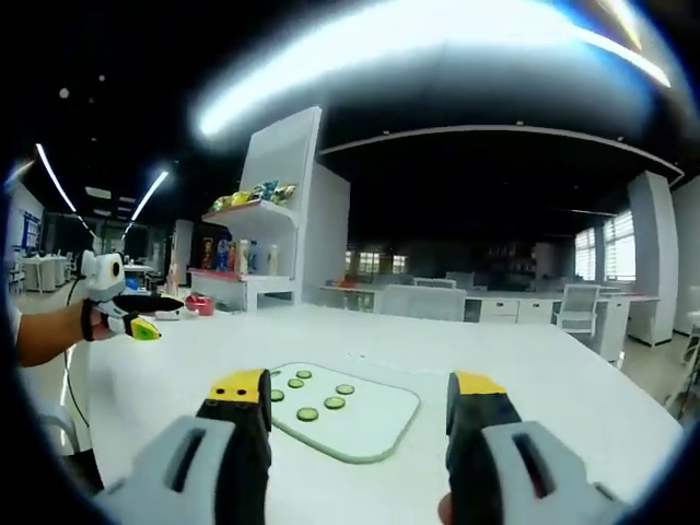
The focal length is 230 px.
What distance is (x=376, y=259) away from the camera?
14.146ft

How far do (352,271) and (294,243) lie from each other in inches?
123.47

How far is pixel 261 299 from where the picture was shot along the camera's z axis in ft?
4.546

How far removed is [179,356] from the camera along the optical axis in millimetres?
369

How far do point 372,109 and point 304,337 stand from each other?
2.649 metres

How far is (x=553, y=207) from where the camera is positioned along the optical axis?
3100 mm

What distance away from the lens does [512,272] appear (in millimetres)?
3404

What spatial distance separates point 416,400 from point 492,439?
33.7 cm

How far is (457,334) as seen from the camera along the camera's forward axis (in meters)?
0.779

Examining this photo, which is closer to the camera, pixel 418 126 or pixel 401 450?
pixel 401 450

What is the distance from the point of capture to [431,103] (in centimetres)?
206.3

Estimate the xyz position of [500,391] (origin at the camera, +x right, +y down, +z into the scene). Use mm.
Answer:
(57, 53, 72)

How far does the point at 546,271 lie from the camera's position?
3139 millimetres

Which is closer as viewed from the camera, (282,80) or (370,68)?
(282,80)

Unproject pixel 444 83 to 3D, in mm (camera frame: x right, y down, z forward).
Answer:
(845, -1840, 1728)

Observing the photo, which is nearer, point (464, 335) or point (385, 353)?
point (385, 353)

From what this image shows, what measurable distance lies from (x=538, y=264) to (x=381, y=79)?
3755mm

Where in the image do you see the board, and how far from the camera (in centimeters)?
(366,421), 26.8 centimeters
